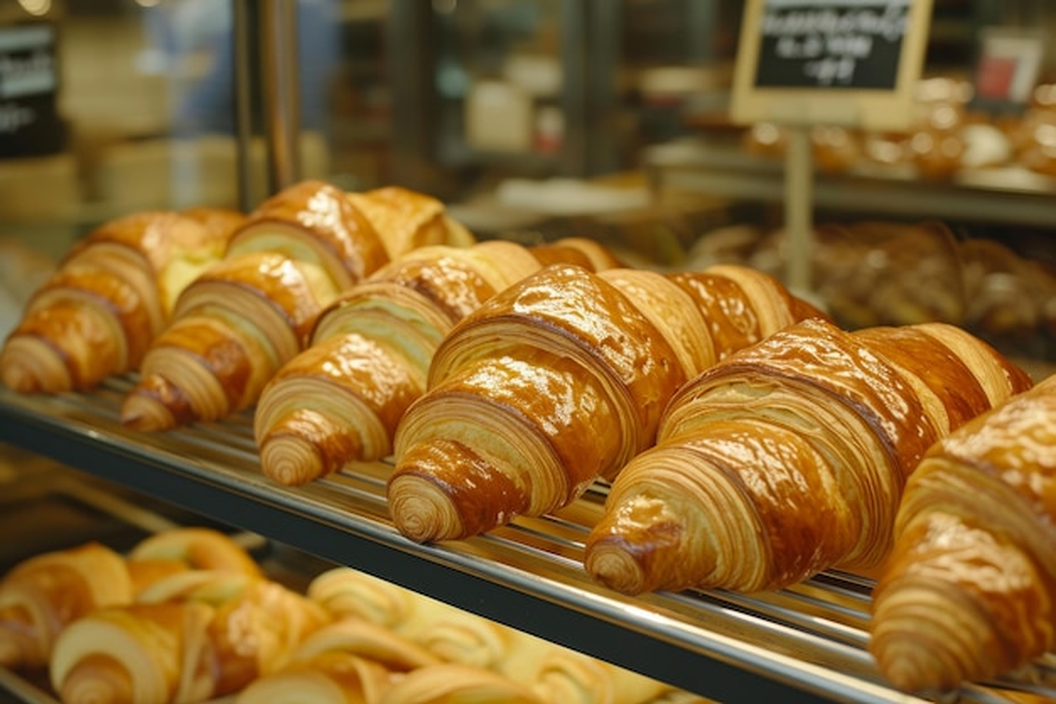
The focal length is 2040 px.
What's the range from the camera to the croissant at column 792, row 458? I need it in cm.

57.6 centimetres

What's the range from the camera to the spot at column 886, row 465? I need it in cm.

58.0 centimetres

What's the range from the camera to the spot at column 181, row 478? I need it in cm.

74.0 centimetres

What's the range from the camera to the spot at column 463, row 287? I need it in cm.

71.9 centimetres

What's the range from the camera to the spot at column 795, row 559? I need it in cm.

57.4 centimetres

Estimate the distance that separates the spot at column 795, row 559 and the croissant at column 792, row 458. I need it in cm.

2.8 centimetres

